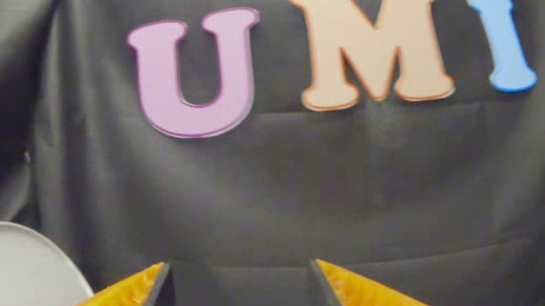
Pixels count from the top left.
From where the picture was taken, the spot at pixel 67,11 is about 0.713m away.
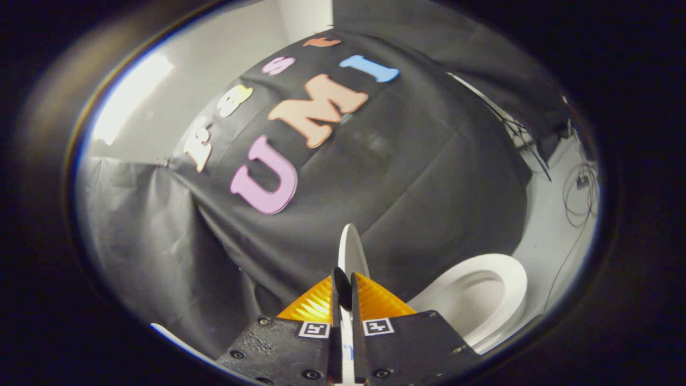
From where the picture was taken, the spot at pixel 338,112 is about 0.645m away.
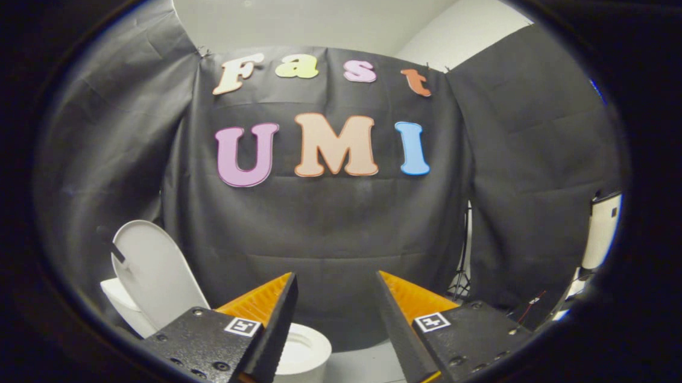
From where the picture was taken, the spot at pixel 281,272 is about 0.715m away.
